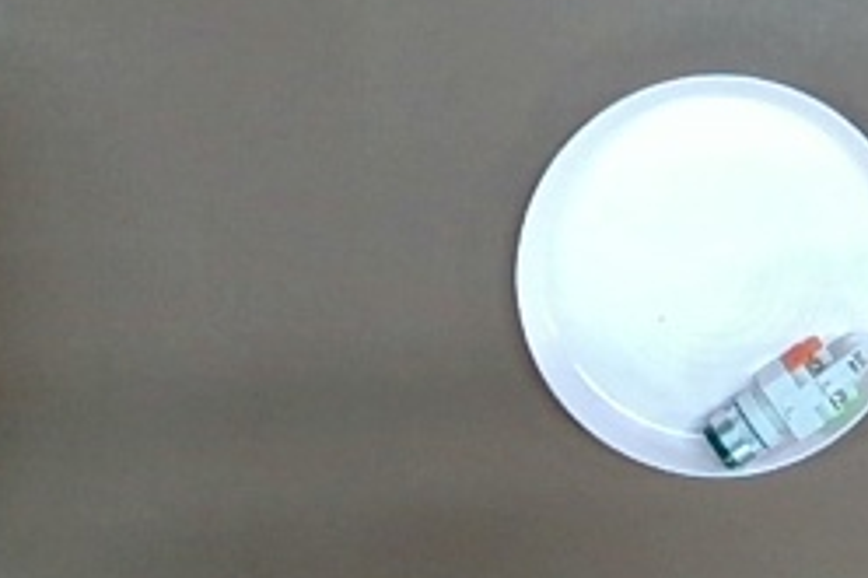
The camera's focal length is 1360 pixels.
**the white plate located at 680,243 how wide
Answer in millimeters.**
184

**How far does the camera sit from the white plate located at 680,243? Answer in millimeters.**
633

